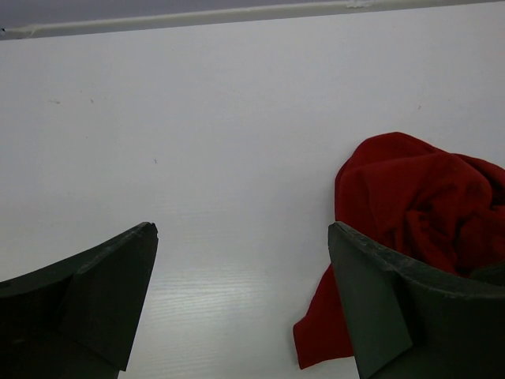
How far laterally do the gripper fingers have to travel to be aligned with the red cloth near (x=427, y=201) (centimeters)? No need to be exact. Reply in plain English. 16 cm to the right, roughly.
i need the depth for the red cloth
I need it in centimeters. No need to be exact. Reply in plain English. The depth is 28 cm.
